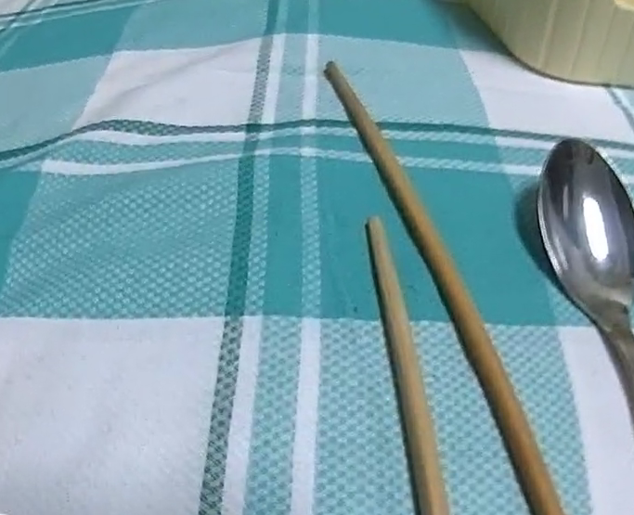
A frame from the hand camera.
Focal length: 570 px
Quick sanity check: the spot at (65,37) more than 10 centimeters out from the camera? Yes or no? Yes.
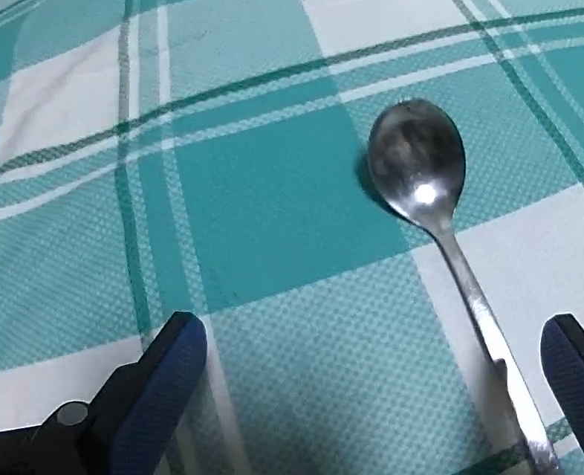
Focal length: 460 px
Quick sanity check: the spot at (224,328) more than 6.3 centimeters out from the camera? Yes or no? Yes.
